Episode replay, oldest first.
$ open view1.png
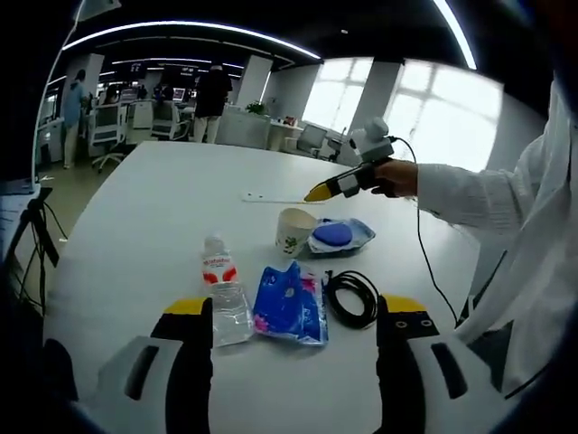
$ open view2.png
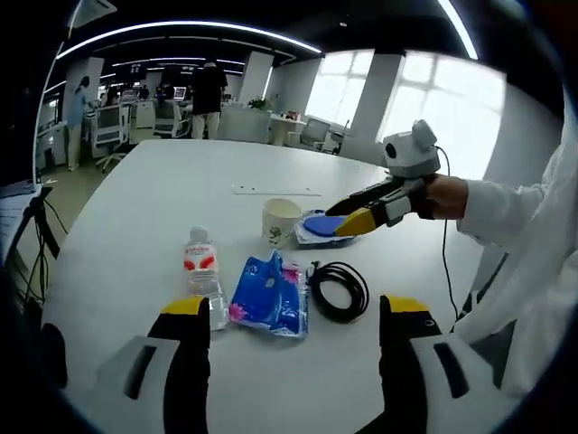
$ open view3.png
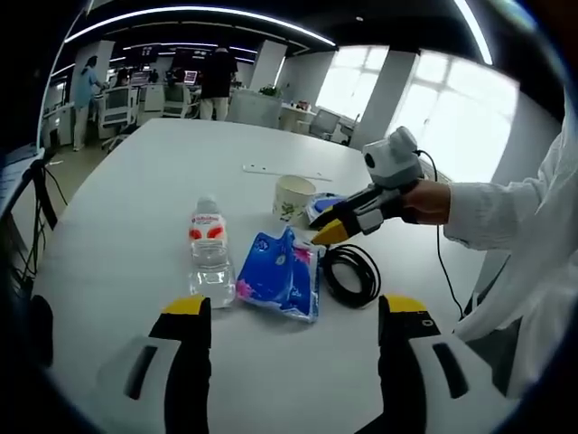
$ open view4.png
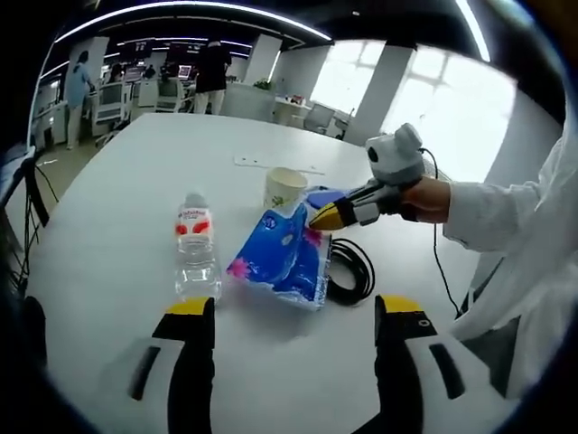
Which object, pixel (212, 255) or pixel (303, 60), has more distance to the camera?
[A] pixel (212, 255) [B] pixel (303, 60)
[B]
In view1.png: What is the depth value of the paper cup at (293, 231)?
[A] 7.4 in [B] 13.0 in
[B]
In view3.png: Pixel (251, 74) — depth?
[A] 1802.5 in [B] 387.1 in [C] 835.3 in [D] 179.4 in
[D]
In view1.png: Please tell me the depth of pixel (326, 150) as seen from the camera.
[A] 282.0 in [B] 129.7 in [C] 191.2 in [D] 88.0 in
[B]
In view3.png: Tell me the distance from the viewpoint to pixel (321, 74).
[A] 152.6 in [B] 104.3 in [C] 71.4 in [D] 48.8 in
[A]
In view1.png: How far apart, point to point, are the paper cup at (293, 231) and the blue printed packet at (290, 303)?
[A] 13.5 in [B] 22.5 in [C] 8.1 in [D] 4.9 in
[D]
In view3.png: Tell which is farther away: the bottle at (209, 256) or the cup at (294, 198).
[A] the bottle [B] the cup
[B]
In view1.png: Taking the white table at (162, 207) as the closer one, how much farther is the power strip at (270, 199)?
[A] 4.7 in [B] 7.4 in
[B]
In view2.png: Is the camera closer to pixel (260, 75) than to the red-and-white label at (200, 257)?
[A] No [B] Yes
[A]
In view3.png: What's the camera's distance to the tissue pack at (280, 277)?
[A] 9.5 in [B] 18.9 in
[A]
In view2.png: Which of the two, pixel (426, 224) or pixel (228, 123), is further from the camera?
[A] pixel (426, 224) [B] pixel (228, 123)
[B]
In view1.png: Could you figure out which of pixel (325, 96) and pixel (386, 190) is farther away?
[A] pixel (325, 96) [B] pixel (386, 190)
[A]
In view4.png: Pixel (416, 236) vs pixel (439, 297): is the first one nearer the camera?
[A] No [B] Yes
[A]
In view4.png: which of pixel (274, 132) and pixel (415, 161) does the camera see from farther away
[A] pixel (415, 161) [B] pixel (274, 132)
[B]
